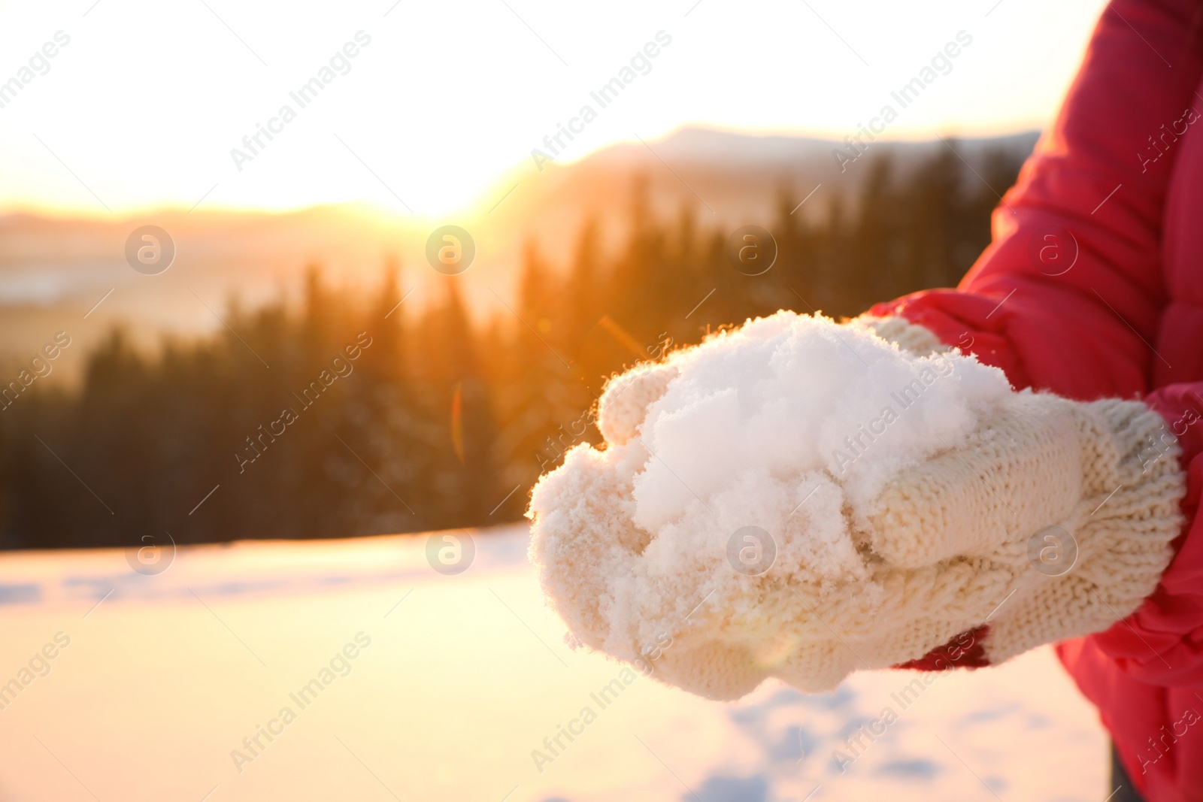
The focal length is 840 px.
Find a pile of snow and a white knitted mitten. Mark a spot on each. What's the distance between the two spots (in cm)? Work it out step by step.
Pile of snow: pixel (734, 474), depth ~ 28.0 cm
White knitted mitten: pixel (890, 553), depth ~ 26.4 cm
Offset in the image plane ~ 5.2 cm
Depth offset = 28.0 - 26.4 = 1.6 cm
Distance = sqrt(offset in the image plane**2 + depth offset**2) = sqrt(5.2**2 + 1.6**2) = 5.4 cm
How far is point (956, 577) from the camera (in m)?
0.286
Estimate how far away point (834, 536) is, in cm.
26.4
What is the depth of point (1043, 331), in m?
0.389
